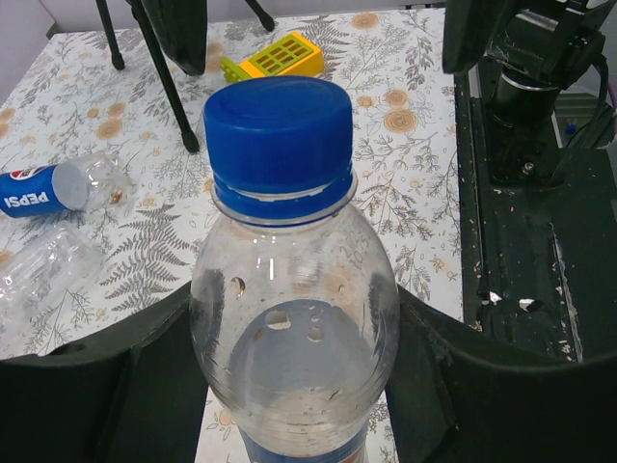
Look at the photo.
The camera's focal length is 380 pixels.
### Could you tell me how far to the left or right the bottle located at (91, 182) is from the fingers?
25.1 centimeters to the left

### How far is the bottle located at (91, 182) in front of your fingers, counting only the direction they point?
25.2 centimeters

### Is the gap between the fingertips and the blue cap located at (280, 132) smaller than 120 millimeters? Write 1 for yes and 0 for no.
1

